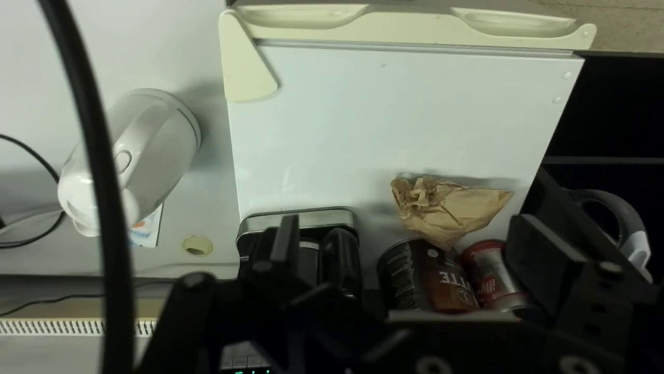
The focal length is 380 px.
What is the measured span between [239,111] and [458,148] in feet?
1.031

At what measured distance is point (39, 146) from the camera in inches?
26.67

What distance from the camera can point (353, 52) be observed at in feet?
1.566

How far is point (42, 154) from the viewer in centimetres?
68.7

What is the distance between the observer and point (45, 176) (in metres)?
0.718

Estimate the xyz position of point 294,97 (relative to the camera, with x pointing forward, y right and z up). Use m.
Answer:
(0.510, -0.050, 0.121)

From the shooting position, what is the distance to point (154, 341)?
0.086 meters

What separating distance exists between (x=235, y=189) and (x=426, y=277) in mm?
389

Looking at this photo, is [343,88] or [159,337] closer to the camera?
[159,337]

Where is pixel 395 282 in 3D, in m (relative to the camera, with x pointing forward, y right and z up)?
(0.616, 0.102, -0.153)

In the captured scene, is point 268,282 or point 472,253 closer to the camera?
point 268,282

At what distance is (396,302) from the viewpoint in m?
0.598

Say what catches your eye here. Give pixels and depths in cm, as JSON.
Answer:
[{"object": "coffee maker", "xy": [325, 219], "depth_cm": 59.5}, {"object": "crumpled paper bag", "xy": [446, 205], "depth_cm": 54.3}]

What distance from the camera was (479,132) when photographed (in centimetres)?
53.8

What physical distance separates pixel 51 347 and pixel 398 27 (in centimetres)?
91.5

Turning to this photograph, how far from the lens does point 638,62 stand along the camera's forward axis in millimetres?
1070

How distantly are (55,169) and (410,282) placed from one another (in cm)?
67.0

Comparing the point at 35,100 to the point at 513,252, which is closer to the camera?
the point at 513,252
